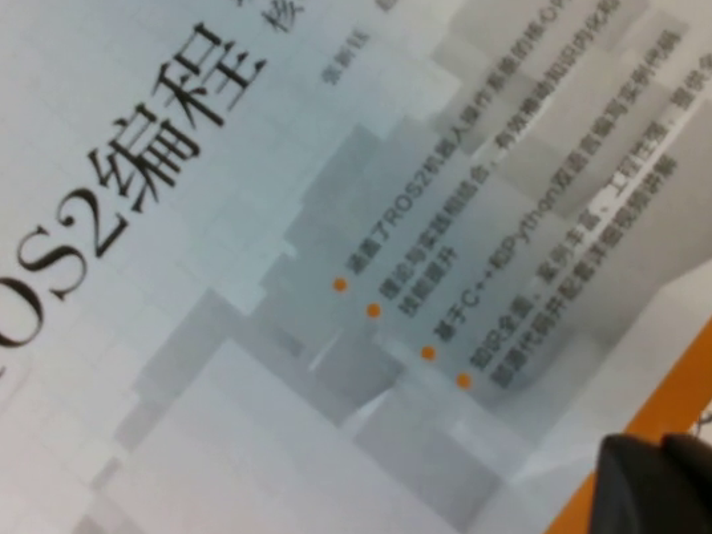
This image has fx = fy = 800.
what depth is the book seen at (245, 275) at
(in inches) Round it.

Approximately 6 in.

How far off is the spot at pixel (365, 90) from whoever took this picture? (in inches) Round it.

6 in or so.

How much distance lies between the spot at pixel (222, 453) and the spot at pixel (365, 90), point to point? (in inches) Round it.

I'd say 3 in.

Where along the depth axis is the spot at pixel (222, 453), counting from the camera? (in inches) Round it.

Close to 6 in.

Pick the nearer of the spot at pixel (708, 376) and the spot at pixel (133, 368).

That would be the spot at pixel (708, 376).

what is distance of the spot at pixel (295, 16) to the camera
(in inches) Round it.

About 7 in from the camera.

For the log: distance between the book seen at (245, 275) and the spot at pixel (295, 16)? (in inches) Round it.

Roughly 2 in.

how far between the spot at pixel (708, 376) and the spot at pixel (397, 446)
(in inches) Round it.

They're about 2 in apart.

